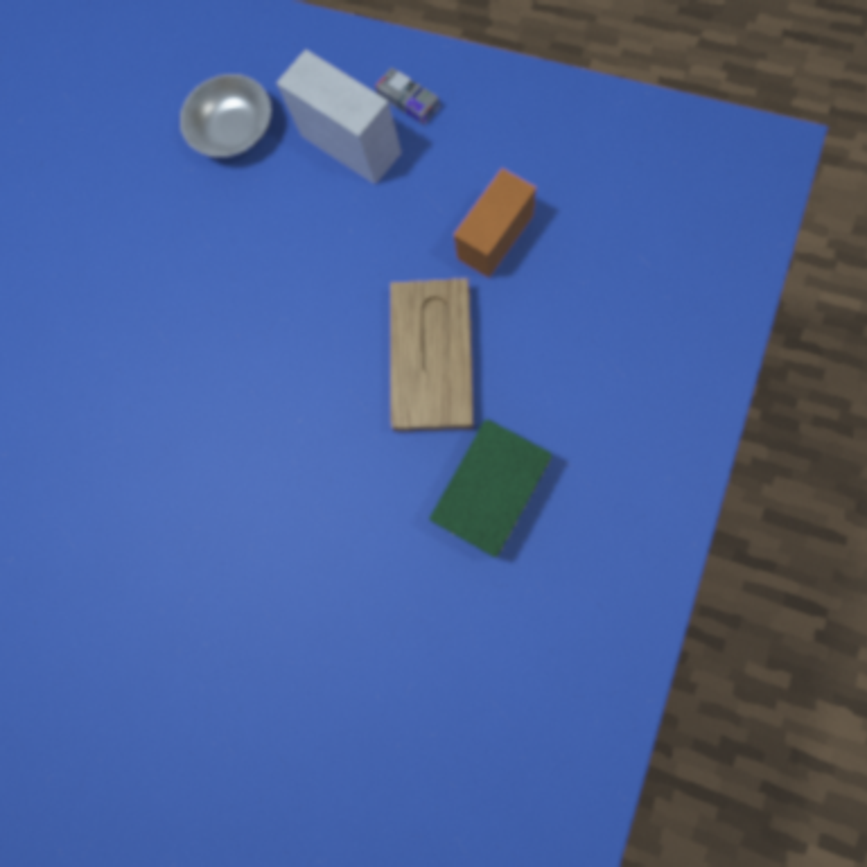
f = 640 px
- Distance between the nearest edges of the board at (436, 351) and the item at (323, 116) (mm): 111
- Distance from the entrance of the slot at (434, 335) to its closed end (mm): 6
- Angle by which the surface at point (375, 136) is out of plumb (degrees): 1
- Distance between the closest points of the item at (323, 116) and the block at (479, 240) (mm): 107
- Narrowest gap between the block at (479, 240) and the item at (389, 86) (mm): 108
